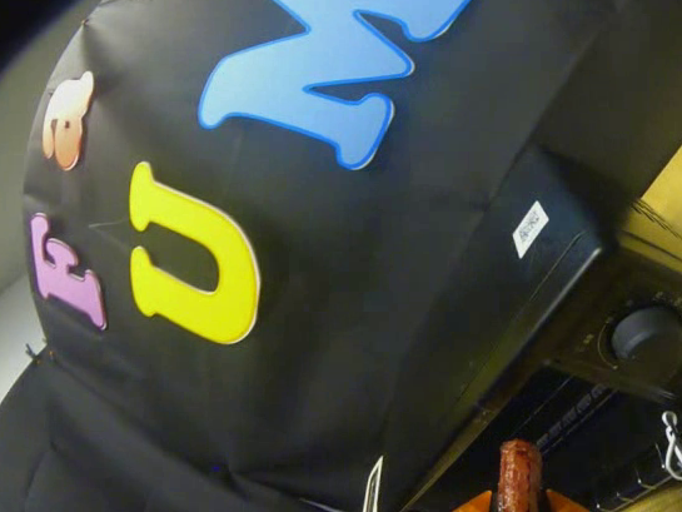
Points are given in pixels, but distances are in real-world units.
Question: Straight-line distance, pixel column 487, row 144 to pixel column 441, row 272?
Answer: 20.0 centimeters

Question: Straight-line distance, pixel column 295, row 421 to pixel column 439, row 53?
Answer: 74.3 centimeters

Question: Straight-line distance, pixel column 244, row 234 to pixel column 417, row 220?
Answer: 25.5 centimeters

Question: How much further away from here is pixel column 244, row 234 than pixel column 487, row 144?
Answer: 14.8 centimeters

